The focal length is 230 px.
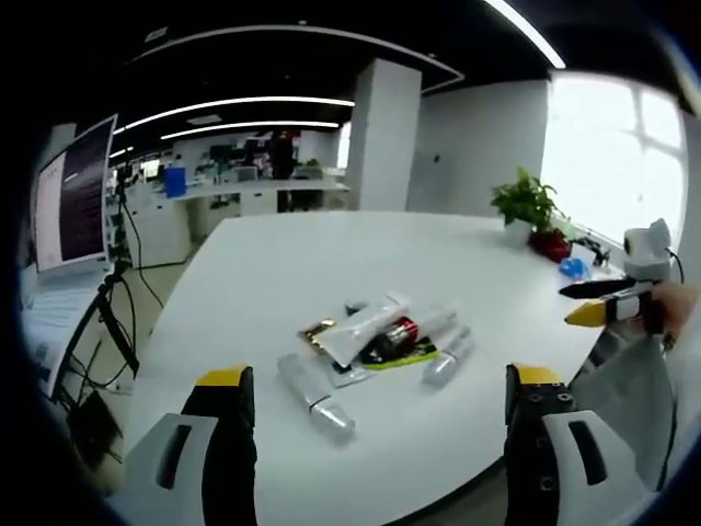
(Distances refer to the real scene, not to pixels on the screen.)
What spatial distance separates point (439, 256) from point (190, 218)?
2842 millimetres

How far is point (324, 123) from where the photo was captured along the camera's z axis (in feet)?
16.316

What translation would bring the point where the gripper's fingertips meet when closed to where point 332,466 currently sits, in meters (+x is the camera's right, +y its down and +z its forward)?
(-0.038, 0.141, 0.039)

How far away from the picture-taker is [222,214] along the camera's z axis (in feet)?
11.841

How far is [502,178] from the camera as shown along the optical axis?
2.278 meters

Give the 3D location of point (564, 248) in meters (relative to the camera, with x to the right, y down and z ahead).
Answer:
(0.866, -0.099, 0.782)

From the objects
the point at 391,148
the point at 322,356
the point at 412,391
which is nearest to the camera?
the point at 412,391

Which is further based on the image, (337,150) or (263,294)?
(337,150)

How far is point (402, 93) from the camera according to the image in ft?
7.616

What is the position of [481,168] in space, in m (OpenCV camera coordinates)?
(1.365, -1.287, 2.501)

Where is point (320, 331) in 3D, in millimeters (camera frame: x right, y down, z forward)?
(-83, 97, 350)

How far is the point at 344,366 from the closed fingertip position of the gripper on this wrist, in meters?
0.173

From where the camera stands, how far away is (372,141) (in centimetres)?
254.1

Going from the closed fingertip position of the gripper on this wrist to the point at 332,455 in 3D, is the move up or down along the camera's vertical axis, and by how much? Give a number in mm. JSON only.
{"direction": "down", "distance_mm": 135}

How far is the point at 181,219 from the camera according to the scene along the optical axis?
1.847 meters

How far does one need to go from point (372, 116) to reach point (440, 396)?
292.8 cm

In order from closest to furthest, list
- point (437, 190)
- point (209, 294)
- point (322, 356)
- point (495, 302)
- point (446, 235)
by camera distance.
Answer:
point (322, 356)
point (209, 294)
point (495, 302)
point (446, 235)
point (437, 190)

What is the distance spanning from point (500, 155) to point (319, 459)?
3021 millimetres

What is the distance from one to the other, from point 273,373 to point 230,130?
635.6cm

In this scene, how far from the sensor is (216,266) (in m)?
0.503

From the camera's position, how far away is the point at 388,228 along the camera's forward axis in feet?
3.143

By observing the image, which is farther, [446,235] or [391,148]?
[391,148]

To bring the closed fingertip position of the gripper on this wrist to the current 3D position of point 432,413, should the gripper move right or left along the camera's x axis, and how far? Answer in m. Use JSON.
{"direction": "right", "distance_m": 0.072}

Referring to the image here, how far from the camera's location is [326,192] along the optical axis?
9.986 ft

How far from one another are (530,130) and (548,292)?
2353 mm

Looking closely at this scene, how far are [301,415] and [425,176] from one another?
3723 mm

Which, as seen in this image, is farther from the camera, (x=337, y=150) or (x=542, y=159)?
(x=337, y=150)
